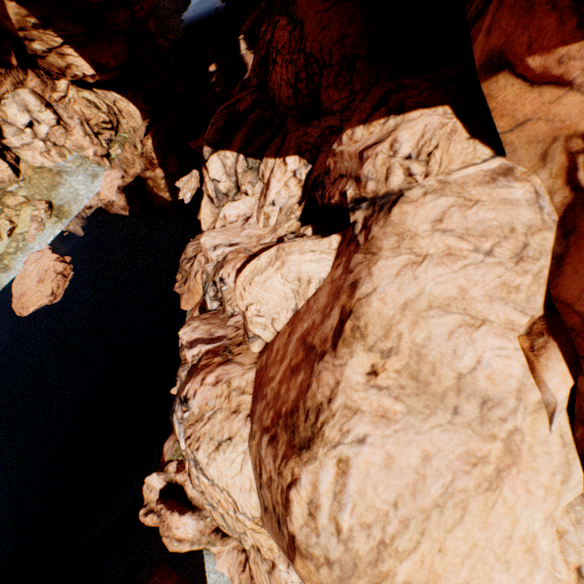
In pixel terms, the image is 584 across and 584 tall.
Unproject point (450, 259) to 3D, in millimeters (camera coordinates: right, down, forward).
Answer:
(2427, -497, 4477)

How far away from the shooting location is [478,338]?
4.04m

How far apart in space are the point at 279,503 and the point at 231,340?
4.64 m

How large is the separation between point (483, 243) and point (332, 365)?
9.74 ft

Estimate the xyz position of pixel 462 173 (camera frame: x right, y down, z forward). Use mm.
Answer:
(3012, -2091, 5168)

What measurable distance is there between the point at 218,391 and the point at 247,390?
27.6 inches

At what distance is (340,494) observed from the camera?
3.61 m

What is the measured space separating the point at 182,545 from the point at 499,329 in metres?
11.9

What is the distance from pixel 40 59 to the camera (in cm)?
2283

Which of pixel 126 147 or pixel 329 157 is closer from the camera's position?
pixel 329 157

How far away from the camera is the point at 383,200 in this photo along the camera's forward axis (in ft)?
18.6

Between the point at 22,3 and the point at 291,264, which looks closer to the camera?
the point at 291,264

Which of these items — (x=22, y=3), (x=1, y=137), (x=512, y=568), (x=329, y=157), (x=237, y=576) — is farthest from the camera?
(x=1, y=137)

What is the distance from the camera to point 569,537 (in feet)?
11.1

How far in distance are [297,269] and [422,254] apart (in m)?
2.52

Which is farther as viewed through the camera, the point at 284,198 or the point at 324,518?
the point at 284,198

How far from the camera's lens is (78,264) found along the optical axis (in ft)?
64.8

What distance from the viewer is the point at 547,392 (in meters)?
3.65

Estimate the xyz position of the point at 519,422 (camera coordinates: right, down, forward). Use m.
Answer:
(2.83, 1.63, 3.63)

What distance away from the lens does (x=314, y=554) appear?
3576mm

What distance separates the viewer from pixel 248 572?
29.6 ft

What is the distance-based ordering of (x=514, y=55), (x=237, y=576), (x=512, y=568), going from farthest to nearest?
(x=237, y=576)
(x=514, y=55)
(x=512, y=568)

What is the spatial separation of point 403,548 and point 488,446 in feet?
5.14
